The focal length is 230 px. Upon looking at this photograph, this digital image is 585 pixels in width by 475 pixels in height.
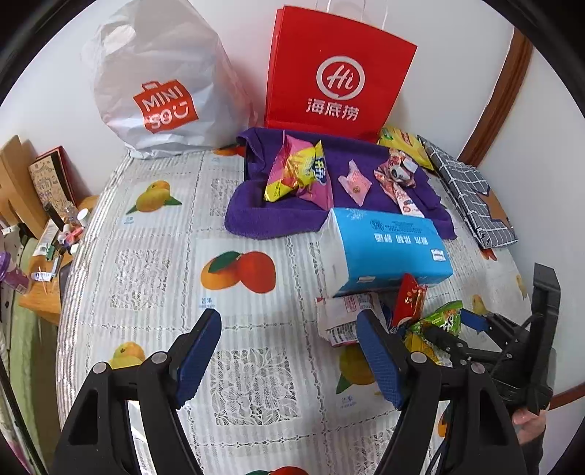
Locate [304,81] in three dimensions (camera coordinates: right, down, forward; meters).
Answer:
(0.026, -0.283, 0.288)

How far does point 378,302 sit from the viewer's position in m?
0.229

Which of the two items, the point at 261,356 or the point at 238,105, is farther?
the point at 238,105

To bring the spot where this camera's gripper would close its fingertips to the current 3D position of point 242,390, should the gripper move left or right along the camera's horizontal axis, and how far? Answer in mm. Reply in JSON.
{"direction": "left", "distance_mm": 41}

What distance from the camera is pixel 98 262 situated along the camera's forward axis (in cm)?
21.2

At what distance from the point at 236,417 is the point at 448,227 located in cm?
40.8

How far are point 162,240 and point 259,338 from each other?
0.541ft

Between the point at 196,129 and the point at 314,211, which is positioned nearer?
the point at 314,211

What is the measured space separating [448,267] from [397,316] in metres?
0.100

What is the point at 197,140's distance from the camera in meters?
0.324

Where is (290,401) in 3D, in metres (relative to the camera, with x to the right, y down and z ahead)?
(0.002, 0.136, 0.175)

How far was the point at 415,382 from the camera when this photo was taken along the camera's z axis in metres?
0.060

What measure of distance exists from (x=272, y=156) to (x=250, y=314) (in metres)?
0.270

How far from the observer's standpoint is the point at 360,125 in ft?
1.185

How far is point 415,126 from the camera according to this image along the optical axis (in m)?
0.483

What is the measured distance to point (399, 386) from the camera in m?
0.062

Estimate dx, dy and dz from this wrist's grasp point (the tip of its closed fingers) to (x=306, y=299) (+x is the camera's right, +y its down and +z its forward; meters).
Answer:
(0.019, 0.014, 0.107)

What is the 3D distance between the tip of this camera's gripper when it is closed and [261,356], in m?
0.096

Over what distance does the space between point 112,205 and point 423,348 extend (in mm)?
461

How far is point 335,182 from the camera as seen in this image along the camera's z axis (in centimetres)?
34.9

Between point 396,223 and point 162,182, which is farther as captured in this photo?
point 162,182

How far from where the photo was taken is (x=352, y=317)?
0.205m

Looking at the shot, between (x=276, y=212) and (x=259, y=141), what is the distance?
0.183 meters

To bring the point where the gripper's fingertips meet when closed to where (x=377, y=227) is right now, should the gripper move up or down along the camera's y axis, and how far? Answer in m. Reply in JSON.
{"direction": "up", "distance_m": 0.064}

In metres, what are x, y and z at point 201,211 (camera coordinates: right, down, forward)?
(-0.114, -0.056, 0.278)
